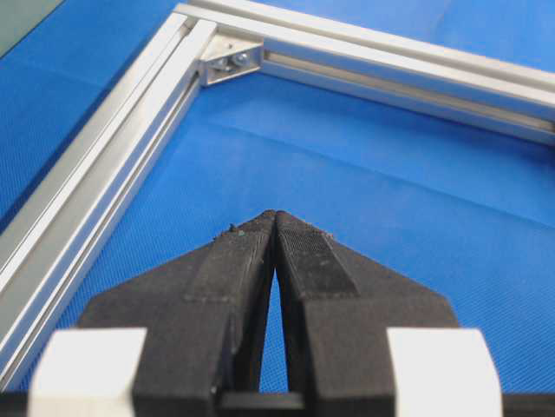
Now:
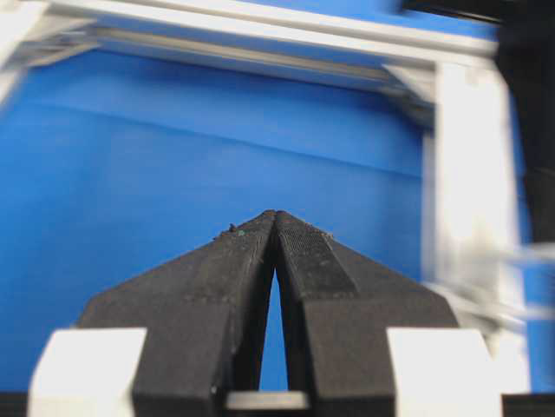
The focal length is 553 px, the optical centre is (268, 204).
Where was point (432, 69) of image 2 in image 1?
out of view
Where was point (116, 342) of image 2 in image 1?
on the gripper
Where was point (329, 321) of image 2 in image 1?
on the gripper
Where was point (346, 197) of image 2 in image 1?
[526, 256]
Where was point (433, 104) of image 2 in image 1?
out of view
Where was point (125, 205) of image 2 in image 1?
hidden
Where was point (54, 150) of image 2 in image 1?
[229, 172]
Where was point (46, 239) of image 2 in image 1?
hidden
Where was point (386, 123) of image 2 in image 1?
out of view
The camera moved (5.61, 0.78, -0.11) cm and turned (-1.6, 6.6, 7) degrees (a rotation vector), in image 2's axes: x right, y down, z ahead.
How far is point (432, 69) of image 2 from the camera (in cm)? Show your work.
Same point in image 1: out of view, so can't triangulate
Depth ≈ 30.9 cm
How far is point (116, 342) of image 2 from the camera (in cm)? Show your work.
Same point in image 1: it moves with the camera, so can't triangulate
Depth ≈ 6.7 cm
